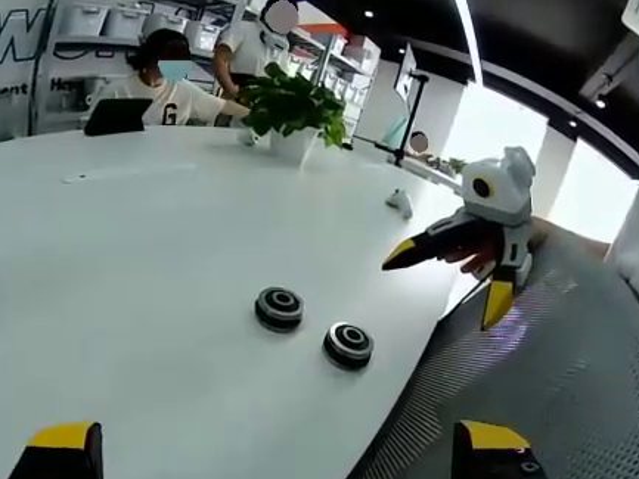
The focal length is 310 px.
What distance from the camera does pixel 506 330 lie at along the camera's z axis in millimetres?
249

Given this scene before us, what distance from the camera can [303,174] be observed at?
851 millimetres

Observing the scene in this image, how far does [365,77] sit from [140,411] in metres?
5.369

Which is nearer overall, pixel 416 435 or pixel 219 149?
pixel 416 435

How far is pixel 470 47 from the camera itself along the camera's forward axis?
10.935ft

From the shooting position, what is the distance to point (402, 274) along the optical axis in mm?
453

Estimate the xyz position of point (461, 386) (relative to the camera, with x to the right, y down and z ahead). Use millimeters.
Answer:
(129, 124, 233)

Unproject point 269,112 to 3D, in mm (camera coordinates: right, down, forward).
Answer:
(-144, -392, 892)

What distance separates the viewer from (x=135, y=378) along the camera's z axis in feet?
0.549

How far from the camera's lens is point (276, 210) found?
53.4 centimetres

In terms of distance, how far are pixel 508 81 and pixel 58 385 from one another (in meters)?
6.195

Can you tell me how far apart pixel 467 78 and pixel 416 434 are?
6.133 m

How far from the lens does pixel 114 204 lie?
15.05 inches

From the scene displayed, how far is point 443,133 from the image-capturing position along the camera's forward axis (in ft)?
16.845

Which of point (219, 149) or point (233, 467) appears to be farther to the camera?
point (219, 149)

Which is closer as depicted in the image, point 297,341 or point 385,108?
point 297,341

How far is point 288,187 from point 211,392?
54.9 cm
